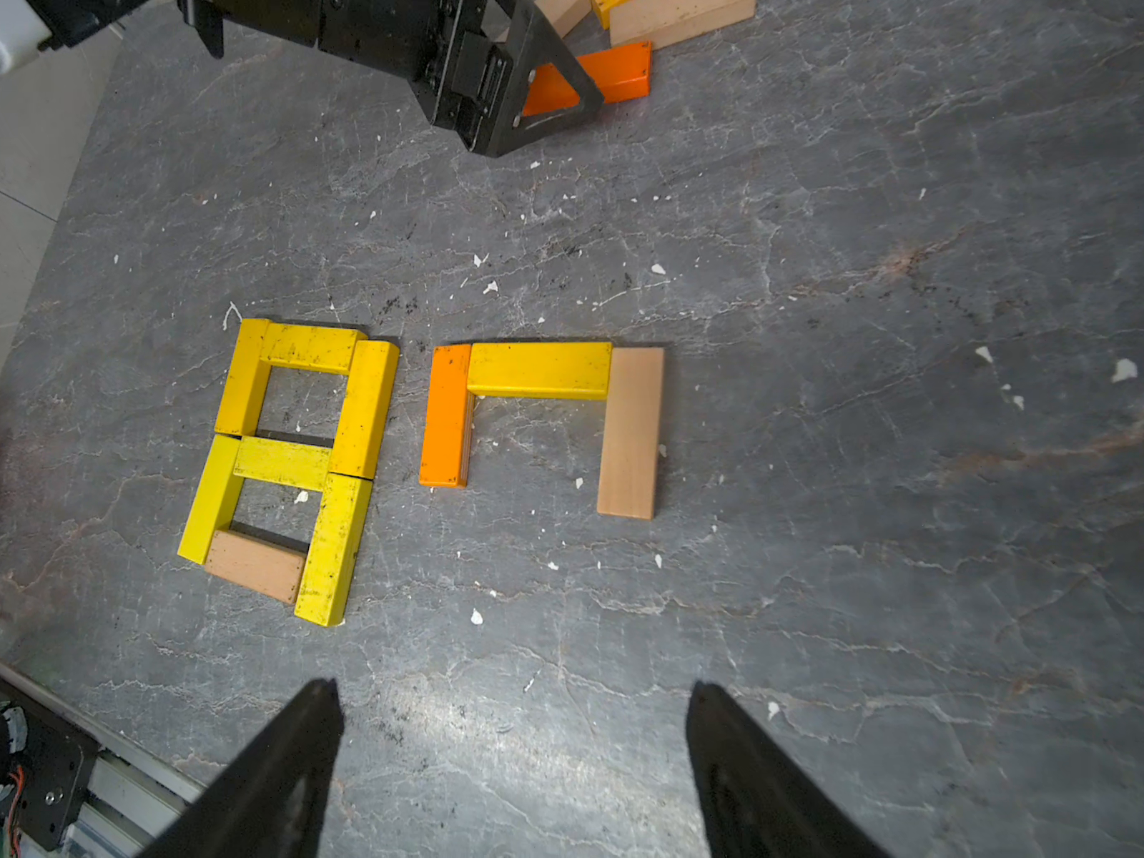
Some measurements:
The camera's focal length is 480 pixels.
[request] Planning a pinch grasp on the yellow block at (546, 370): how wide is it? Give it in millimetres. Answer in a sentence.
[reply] The real-world width of the yellow block at (546, 370) is close to 32 millimetres.
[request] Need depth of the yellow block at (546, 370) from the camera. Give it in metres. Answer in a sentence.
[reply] The yellow block at (546, 370) has a depth from the camera of 0.291 metres.
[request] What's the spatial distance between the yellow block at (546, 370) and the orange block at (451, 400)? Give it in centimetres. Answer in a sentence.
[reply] The direct distance between the yellow block at (546, 370) and the orange block at (451, 400) works out to 6.5 centimetres.
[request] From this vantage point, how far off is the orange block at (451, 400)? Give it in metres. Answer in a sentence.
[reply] The range from the camera to the orange block at (451, 400) is 0.311 metres.
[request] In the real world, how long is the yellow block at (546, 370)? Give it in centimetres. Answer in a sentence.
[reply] The real-world length of the yellow block at (546, 370) comes to approximately 8.9 centimetres.
